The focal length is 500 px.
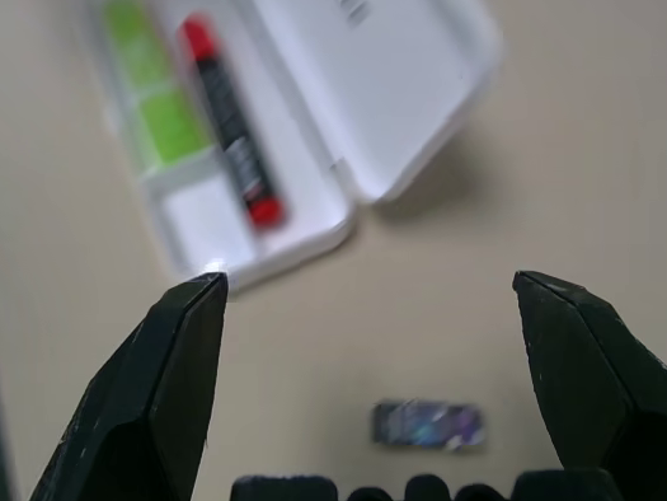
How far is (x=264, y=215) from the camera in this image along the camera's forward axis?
22.7 centimetres

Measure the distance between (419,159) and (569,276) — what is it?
9.4cm

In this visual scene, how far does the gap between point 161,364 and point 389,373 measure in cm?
14.3

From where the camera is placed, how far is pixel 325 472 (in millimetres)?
198

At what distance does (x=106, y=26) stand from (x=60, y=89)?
1.68 inches

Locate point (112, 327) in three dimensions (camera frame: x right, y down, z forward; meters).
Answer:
(-0.097, 0.034, 0.218)

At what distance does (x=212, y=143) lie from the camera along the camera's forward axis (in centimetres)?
24.4

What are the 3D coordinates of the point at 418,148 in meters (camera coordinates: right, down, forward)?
(0.033, -0.039, 0.193)

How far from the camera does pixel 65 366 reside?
0.692 feet

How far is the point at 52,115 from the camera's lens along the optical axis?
257mm

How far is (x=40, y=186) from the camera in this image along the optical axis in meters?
0.24

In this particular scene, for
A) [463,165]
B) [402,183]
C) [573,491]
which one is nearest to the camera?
[573,491]

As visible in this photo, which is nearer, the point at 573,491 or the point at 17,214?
the point at 573,491

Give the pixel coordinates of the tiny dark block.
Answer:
(431, 422)

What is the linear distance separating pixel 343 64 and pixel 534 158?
10.6 centimetres

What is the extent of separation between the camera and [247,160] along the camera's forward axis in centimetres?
23.2

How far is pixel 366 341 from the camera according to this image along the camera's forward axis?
0.714 ft
